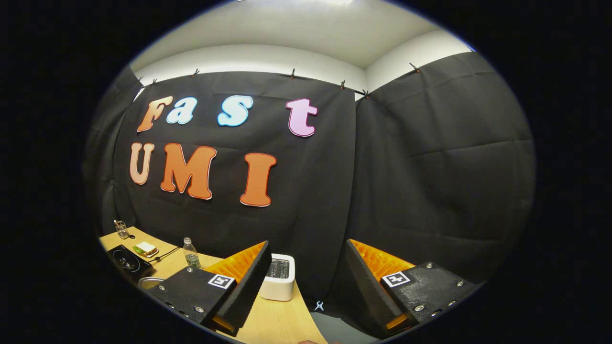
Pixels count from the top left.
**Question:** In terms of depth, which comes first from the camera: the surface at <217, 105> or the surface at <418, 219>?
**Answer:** The surface at <418, 219> is closest.

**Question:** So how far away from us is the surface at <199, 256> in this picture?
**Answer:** Its depth is about 54.1 cm.

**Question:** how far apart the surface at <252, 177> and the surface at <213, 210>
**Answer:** I get 29.3 cm.

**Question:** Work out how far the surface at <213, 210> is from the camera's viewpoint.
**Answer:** Maybe 66.8 cm.

